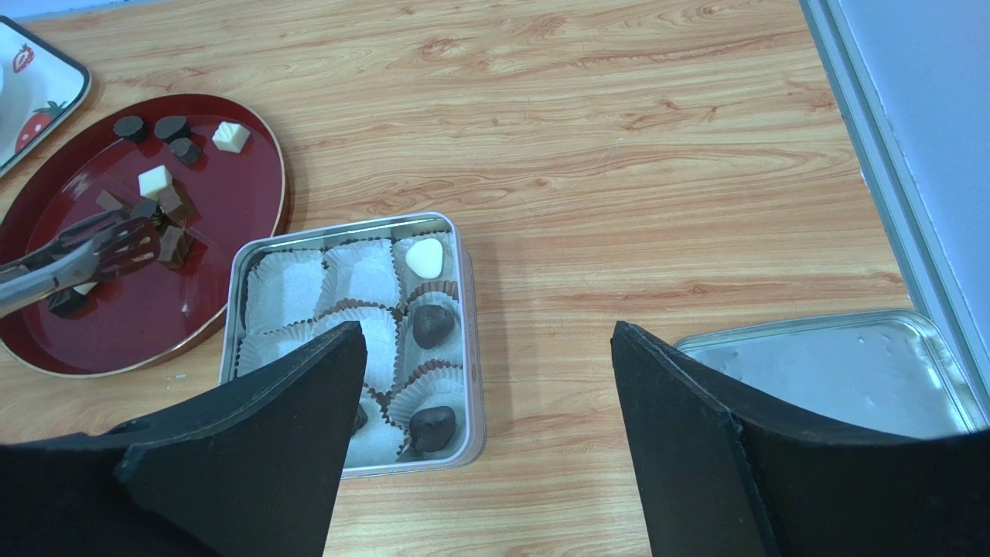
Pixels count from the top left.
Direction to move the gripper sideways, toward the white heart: left.
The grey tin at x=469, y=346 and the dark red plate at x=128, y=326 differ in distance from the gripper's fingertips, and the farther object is the dark red plate.
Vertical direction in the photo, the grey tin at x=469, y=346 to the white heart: up.
